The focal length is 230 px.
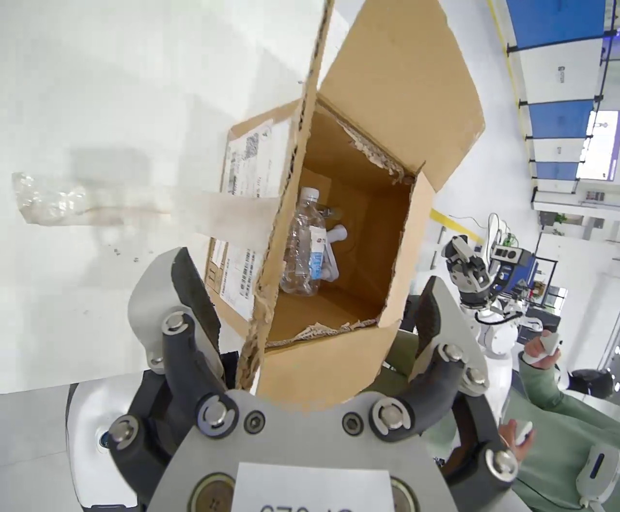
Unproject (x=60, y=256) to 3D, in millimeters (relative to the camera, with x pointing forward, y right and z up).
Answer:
(221, -244, 5)

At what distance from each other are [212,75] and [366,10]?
0.655 feet

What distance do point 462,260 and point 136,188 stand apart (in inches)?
22.22

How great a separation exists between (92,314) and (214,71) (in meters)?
0.322

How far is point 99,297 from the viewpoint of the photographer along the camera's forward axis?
252 millimetres

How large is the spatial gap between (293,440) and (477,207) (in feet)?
12.504

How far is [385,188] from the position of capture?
38.9 centimetres

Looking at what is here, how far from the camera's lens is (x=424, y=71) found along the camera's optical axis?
0.213 metres

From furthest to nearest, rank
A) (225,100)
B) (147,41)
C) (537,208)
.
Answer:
(537,208) > (225,100) > (147,41)

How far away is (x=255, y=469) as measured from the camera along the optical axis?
4.9cm

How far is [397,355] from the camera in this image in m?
0.926

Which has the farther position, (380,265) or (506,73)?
(506,73)

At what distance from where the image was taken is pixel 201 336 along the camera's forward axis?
0.265 feet

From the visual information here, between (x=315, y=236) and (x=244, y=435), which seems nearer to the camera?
(x=244, y=435)

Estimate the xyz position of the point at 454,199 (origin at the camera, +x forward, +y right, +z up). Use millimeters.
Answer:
(2478, 1691, 675)

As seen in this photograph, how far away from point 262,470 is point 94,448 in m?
0.802

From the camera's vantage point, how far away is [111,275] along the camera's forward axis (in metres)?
0.255

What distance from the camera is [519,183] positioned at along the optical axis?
3987mm

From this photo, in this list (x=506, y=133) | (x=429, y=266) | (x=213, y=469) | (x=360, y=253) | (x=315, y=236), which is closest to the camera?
(x=213, y=469)

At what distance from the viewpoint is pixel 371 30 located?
16.8 centimetres

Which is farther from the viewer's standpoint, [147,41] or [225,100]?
[225,100]

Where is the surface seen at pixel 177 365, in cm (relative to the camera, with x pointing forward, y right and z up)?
(6.6, -3.6, -3.0)

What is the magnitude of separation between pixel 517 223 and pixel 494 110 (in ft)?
9.255
